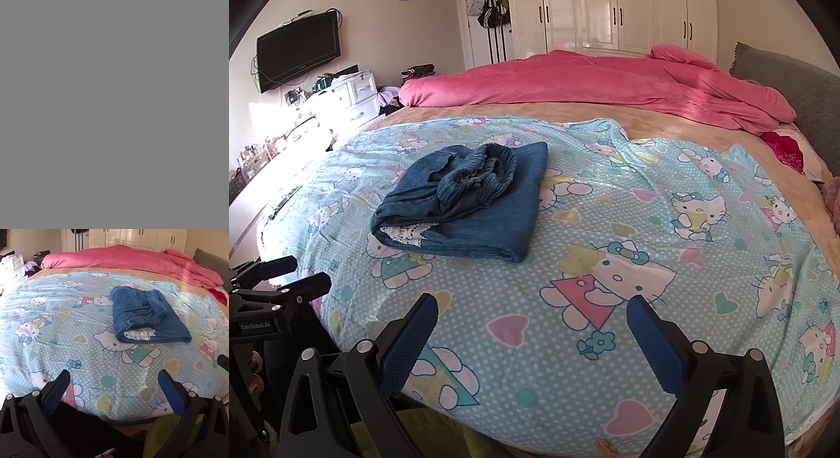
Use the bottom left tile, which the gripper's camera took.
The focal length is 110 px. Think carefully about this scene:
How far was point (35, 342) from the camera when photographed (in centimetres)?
19.4

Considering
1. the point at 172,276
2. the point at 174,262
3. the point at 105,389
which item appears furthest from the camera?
the point at 174,262

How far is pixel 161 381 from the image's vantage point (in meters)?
0.10

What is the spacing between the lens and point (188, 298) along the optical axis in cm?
40.9

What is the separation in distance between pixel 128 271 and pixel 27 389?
2.405 feet

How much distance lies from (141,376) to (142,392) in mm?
29

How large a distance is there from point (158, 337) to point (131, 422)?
0.18 metres

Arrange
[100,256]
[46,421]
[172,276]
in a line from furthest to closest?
[172,276]
[100,256]
[46,421]

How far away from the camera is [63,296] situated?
1.062 feet

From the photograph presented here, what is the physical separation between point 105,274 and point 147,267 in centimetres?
37.9

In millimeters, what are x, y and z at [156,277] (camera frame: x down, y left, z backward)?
(-411, -264, -555)

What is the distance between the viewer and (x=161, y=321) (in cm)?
24.8

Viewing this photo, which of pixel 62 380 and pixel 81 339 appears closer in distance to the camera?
pixel 62 380

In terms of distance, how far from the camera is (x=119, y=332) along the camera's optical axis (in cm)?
18.9

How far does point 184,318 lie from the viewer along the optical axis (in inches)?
11.55

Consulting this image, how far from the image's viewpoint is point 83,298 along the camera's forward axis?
12.57 inches

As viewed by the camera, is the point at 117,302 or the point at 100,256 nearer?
the point at 117,302

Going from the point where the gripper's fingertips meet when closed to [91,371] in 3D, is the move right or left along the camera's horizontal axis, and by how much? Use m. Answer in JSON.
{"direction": "left", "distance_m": 0.037}

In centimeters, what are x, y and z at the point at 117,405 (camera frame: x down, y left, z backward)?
(10.0, -0.4, -15.4)

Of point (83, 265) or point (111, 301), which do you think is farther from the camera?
point (83, 265)

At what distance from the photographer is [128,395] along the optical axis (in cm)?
16.1

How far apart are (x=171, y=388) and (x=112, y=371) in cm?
11.1

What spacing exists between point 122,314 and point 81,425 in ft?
0.69

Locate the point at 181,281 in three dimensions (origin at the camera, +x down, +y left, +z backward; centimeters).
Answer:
(-50.7, -55.7, -66.1)

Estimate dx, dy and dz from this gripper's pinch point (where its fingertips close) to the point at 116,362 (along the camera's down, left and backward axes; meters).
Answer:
(0.000, -0.004, -0.057)

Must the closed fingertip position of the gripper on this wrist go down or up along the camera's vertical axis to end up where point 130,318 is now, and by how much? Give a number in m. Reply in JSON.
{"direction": "up", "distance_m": 0.075}

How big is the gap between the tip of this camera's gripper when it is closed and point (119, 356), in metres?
0.07
